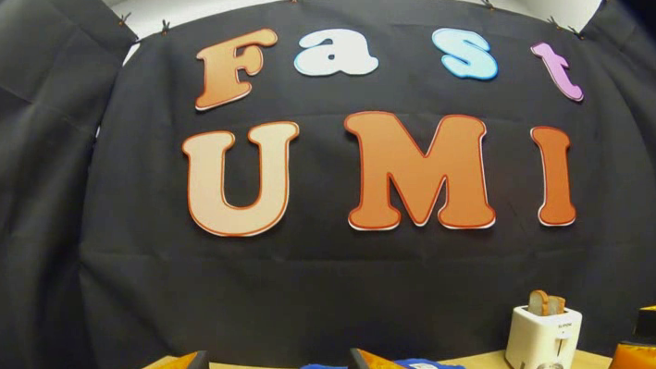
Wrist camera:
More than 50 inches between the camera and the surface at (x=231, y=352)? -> No
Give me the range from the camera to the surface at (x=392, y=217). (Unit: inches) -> About 26.3 inches
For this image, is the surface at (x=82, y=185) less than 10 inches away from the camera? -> No
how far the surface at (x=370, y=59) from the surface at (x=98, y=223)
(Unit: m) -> About 0.922 meters
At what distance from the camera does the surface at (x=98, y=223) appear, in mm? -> About 627 millimeters
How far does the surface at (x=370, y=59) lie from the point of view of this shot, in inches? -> About 30.5 inches
